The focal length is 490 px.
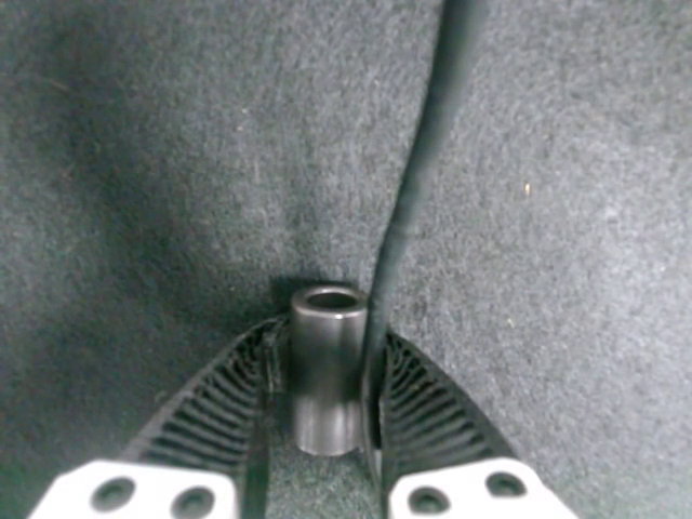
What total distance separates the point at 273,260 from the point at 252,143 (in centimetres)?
2.9

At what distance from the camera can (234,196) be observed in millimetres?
121

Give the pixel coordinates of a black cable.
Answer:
(416, 207)

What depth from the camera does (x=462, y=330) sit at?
0.127 m

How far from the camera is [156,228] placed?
0.125 meters

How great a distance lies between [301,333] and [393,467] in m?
0.039

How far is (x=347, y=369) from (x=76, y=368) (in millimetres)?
79

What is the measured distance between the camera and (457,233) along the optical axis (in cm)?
12.1

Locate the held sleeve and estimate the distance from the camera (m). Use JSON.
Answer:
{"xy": [325, 378], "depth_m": 0.114}

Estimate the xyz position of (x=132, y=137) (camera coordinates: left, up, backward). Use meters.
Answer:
(0.056, 0.030, -0.120)

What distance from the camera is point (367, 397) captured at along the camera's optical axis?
0.119 metres

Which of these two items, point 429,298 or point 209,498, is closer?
point 209,498

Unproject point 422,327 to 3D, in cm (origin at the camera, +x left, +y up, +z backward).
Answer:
(-1.7, -1.8, -12.8)

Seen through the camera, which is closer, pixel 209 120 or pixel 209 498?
pixel 209 498

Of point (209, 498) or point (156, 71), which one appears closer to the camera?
point (209, 498)

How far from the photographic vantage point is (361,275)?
12.2 cm

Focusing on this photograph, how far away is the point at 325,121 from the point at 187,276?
0.053m

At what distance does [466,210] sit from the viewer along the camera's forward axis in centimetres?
12.0

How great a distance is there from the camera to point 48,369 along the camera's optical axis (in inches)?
5.40
